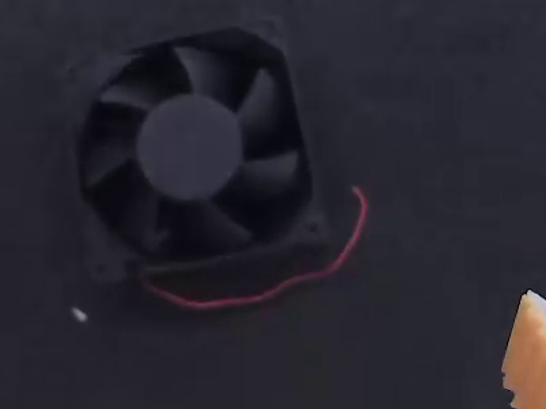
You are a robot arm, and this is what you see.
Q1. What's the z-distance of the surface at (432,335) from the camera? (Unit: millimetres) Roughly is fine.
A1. Roughly 304 millimeters from the viewpoint.

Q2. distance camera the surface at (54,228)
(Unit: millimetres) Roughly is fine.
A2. 321 millimeters or so.

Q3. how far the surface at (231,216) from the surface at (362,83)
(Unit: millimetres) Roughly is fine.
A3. The distance is about 87 millimeters.

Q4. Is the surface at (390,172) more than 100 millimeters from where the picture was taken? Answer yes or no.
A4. Yes

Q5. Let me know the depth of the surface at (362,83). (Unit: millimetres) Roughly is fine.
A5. It's roughly 324 millimeters from the lens.

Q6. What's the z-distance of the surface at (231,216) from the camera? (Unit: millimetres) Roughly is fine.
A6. Approximately 291 millimeters.

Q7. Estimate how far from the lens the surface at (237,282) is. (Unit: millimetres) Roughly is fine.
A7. Maybe 313 millimeters.

